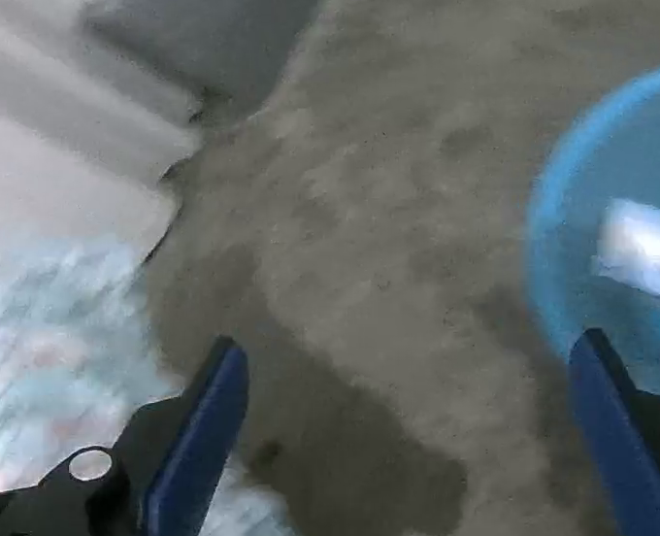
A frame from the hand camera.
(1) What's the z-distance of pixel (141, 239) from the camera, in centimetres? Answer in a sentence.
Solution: The z-distance from the camera to pixel (141, 239) is 136 centimetres.
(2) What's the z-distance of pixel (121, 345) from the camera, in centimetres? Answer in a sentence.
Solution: Pixel (121, 345) sits 53 centimetres from the camera.
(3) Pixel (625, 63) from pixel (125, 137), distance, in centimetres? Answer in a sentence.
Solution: As the crow flies, pixel (625, 63) to pixel (125, 137) is 107 centimetres.
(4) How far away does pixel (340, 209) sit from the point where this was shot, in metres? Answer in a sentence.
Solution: The depth of pixel (340, 209) is 0.94 metres.
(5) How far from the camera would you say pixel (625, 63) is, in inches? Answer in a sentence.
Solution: From where the picture was taken, pixel (625, 63) is about 25 inches away.
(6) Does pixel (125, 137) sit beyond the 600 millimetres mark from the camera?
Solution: yes
